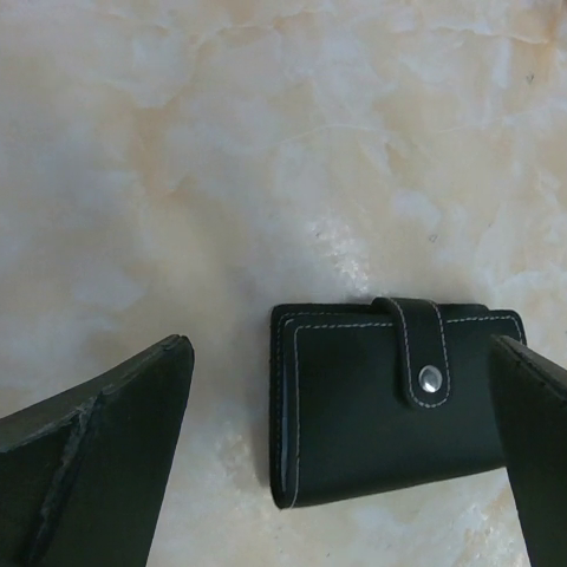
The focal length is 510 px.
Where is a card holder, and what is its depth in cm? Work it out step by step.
Pixel: (383, 418)
Opposite edges: (397, 298), (397, 488)
Size in the image = 488 - 298 = 190 px
Physical size: about 7.3 cm
Distance = focal length * physical size / size in the image = 510 * 7.3 / 190 = 19.6 cm
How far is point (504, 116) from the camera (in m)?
0.247
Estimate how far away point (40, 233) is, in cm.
16.9
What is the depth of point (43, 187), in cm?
17.0
